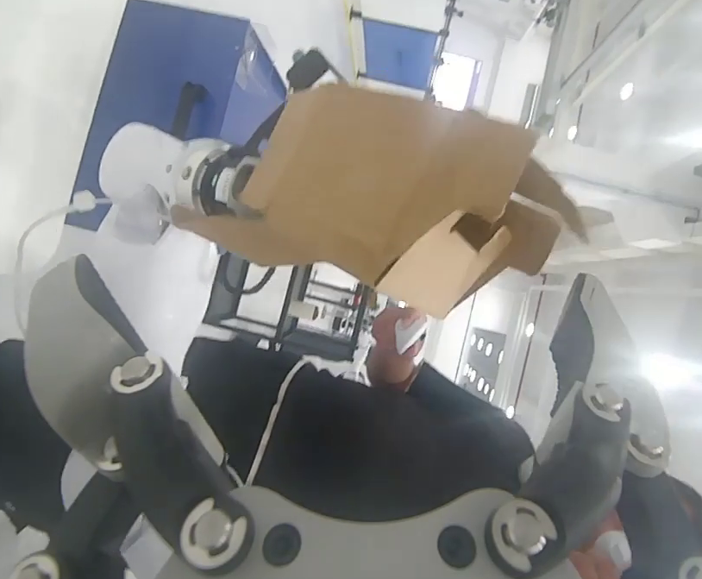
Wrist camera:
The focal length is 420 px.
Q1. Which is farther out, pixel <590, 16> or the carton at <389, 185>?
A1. pixel <590, 16>

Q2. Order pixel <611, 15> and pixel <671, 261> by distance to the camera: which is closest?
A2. pixel <611, 15>

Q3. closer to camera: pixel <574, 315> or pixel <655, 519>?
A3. pixel <655, 519>

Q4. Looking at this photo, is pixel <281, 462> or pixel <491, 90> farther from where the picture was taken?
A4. pixel <491, 90>

